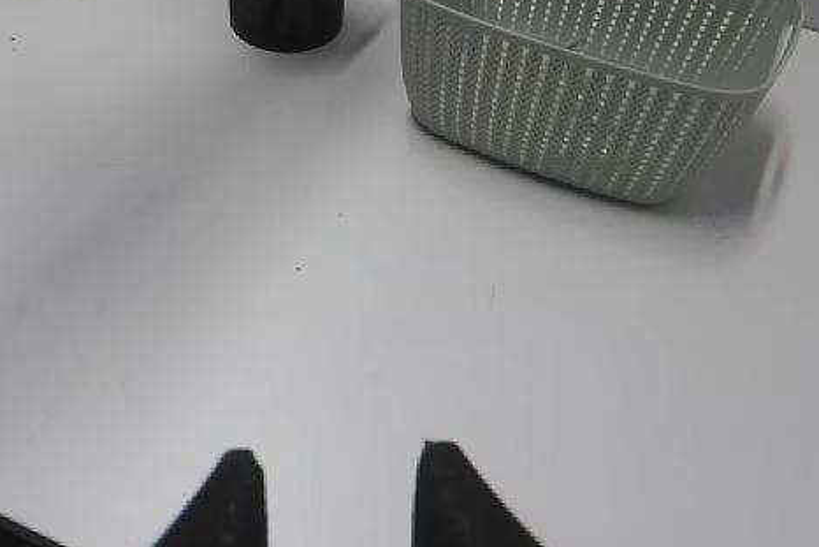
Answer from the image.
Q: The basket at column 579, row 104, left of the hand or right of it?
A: right
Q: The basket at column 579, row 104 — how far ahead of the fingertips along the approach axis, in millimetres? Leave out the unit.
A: 348
